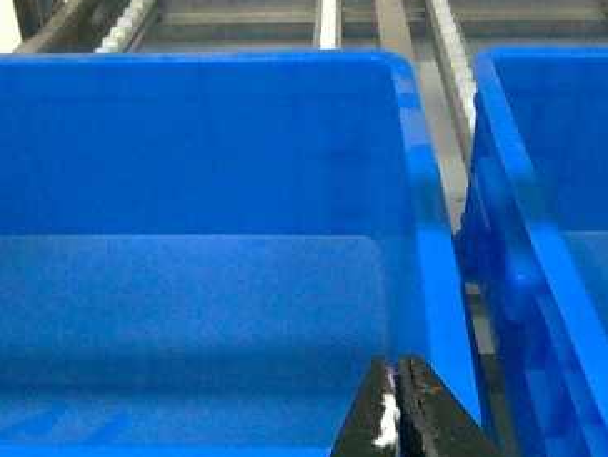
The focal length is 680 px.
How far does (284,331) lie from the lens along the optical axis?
0.47 m

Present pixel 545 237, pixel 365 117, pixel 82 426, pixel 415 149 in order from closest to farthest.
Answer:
pixel 545 237 → pixel 415 149 → pixel 82 426 → pixel 365 117

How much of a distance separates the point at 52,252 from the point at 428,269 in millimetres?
364

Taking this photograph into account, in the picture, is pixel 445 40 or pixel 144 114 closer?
pixel 144 114

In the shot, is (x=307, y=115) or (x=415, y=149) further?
(x=307, y=115)

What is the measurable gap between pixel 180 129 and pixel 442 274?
0.27 m

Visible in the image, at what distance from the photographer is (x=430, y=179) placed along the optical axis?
1.124ft

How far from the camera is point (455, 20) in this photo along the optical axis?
3.152ft

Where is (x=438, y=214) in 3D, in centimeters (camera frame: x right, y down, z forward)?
(6.4, -0.7, 31.7)

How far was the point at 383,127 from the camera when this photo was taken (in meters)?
0.48

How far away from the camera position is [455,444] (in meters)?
0.08

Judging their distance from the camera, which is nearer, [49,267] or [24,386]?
[24,386]

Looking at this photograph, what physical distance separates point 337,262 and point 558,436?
26.0 centimetres

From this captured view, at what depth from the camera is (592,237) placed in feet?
1.75

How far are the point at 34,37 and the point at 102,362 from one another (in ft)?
1.88

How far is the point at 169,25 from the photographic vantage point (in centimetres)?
106.7

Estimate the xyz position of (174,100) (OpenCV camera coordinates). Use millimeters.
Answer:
(-91, -89, 475)

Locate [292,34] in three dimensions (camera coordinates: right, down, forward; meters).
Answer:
(-0.018, -0.308, 1.067)

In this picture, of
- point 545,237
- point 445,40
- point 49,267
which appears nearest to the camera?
point 545,237

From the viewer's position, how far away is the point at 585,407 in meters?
0.23

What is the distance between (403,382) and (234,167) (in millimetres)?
424

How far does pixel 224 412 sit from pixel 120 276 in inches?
6.00

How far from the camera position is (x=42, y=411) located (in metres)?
0.44
